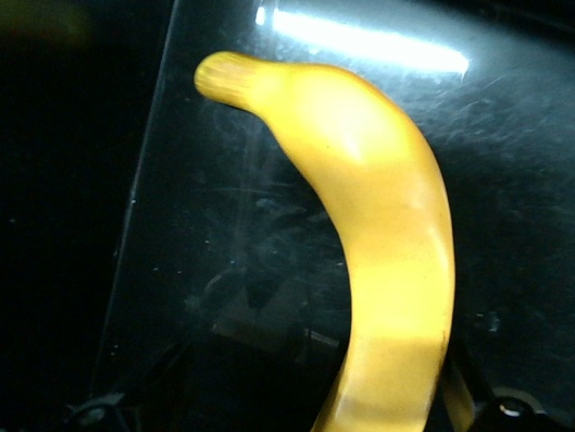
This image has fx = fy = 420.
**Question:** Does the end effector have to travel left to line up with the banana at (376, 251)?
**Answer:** No.

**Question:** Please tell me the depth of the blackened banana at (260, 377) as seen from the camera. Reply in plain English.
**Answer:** I can't spot any blackened banana.

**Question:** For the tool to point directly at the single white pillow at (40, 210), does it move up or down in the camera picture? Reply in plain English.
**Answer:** There isn't a single white pillow in this view.

